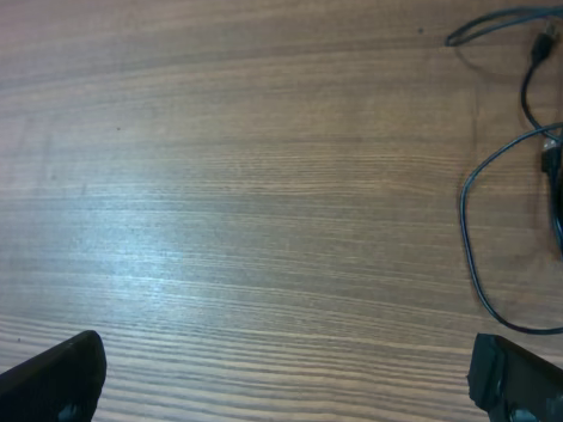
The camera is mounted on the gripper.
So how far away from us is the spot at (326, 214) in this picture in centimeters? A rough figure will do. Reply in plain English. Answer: In this image, the depth of the spot at (326, 214) is roughly 33 cm.
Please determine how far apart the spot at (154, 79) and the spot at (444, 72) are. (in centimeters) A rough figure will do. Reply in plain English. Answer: distance from the spot at (154, 79) to the spot at (444, 72) is roughly 30 cm
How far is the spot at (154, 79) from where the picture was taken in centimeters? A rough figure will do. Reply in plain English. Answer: The camera is separated from the spot at (154, 79) by 43 cm.
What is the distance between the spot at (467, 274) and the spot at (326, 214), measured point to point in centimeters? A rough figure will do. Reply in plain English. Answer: The segment joining the spot at (467, 274) and the spot at (326, 214) has a length of 12 cm.
